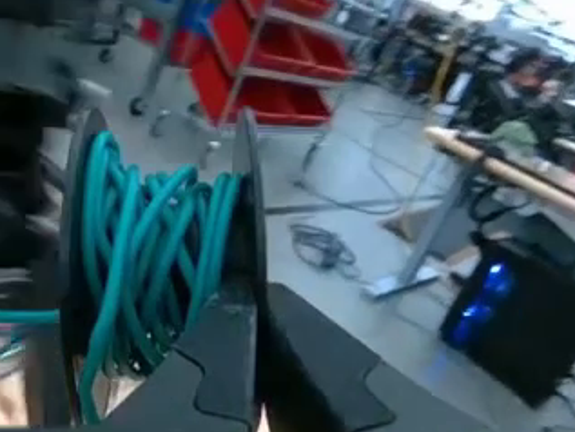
Input: Quick one: depth of point (521, 42), in metres? Leave out the unit.
Output: 5.35
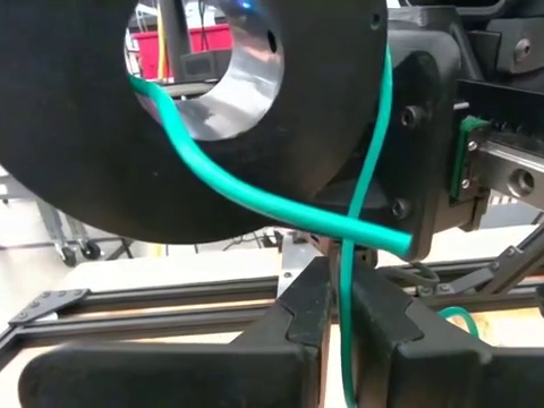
Input: Quick one: depth of point (127, 166), in metres? Leave out the unit.
Output: 0.06
